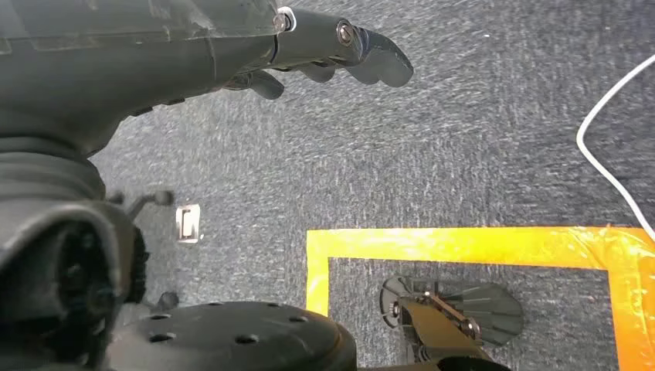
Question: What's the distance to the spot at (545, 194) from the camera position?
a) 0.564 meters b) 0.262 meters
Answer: a

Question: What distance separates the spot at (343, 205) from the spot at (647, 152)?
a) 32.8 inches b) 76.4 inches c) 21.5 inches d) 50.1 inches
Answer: c

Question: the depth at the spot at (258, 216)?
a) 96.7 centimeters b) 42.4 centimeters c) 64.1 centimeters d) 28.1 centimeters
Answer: a

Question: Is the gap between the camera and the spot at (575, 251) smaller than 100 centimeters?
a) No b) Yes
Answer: b

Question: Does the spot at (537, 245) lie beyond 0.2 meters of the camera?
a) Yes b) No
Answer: a

